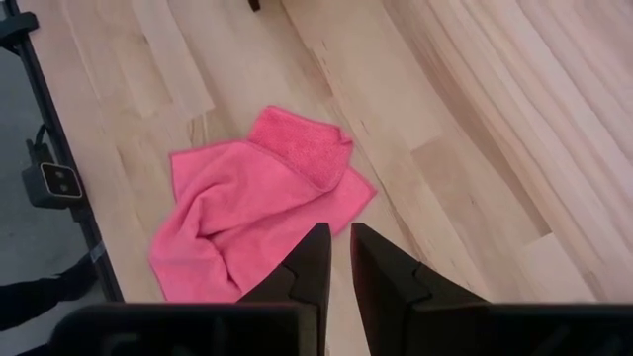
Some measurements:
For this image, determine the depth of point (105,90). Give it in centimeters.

42.3 cm.

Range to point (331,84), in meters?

0.396 m.

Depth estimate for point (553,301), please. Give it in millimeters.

336 mm.

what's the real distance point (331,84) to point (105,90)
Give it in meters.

0.301 m.

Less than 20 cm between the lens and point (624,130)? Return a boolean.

False

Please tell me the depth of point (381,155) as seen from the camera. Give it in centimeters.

37.7 cm.

